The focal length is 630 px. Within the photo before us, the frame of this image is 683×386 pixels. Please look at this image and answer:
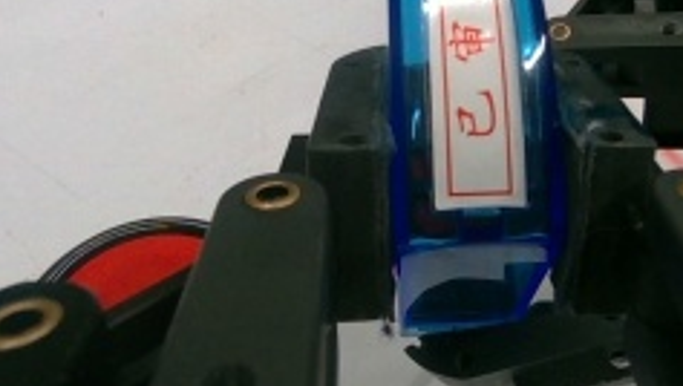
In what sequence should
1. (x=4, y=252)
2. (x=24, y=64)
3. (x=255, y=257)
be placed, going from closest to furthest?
(x=255, y=257) → (x=4, y=252) → (x=24, y=64)

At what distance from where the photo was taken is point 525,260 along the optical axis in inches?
3.46

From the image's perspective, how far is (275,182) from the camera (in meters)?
0.082

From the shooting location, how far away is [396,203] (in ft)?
0.289

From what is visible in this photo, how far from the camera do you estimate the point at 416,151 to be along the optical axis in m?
0.088

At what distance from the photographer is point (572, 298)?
0.287 feet

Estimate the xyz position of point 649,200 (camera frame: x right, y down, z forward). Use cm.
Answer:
(4.0, 0.1, 7.7)

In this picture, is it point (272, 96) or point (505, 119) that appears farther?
point (272, 96)

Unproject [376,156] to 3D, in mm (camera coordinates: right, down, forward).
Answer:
(5, -5, 83)

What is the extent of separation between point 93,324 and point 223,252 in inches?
0.55

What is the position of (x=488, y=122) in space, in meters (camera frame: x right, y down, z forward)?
(0.021, -0.010, 0.085)

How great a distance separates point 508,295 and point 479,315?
0.013 meters

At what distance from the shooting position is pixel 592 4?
0.143 m

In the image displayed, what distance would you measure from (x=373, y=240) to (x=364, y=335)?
0.379ft

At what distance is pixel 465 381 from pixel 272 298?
0.199 feet

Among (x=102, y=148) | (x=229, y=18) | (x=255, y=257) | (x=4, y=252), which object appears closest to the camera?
(x=255, y=257)

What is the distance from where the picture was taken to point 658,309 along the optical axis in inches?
2.95

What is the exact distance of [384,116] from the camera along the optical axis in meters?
0.091

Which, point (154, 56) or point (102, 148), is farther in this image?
point (154, 56)

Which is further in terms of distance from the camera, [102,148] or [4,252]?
[102,148]

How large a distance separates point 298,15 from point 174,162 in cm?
10.6

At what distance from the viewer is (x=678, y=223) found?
0.068 meters

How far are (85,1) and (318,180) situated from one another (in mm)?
242
